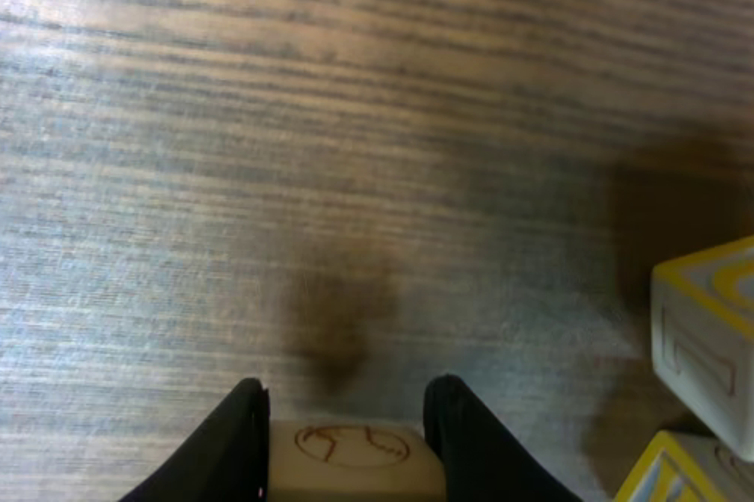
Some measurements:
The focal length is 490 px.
### Counting pixel columns from the left edge, does the circle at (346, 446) sit in a lower-numbered column than the cream cube at (689, 471)?
Yes.

### From the camera's perspective, is 'to the left of the circle' a wrong description of where the cream cube at (689, 471) is?
Yes.

### Consider two claims. First: the cream cube at (689, 471) is farther from the lens than the circle. Second: the circle is farther from the lens than the cream cube at (689, 471). Which one is correct, the second claim or the first claim?
The first claim.

